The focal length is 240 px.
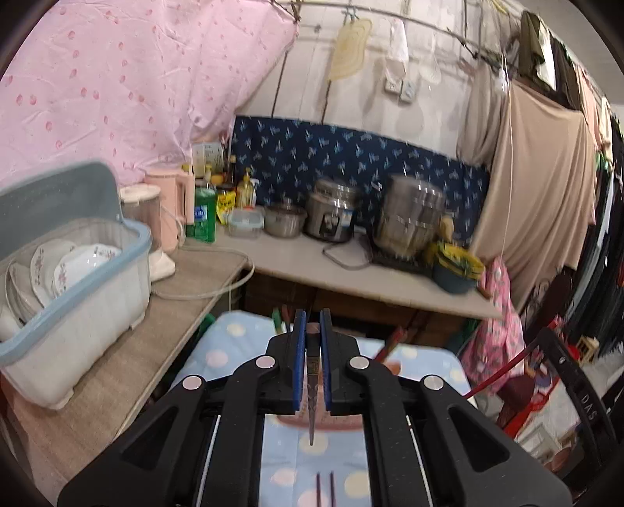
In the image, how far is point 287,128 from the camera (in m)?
1.116

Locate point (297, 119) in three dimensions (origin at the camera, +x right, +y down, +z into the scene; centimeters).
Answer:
(-8.6, -74.2, 118.3)

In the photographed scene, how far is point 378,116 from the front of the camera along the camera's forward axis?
3.715 ft

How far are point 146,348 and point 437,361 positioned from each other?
2.290 ft

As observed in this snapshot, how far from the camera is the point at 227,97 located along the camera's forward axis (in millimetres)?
892

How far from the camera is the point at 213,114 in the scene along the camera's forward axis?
0.901 meters

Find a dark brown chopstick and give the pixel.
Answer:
(312, 390)

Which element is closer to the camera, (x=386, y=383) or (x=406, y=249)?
(x=386, y=383)

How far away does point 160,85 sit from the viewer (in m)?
0.496

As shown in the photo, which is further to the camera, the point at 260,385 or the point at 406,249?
the point at 406,249

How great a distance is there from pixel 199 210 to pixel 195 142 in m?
0.453

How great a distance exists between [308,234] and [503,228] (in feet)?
3.522

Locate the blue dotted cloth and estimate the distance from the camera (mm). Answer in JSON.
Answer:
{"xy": [234, 351], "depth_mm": 481}

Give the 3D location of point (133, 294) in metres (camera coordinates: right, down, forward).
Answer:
(-0.316, 0.073, 0.334)

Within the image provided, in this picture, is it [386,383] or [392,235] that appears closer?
[386,383]

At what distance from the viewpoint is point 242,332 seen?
0.542m

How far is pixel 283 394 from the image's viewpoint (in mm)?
67

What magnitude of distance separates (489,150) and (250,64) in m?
1.341

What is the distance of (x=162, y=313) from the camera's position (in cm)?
43.8
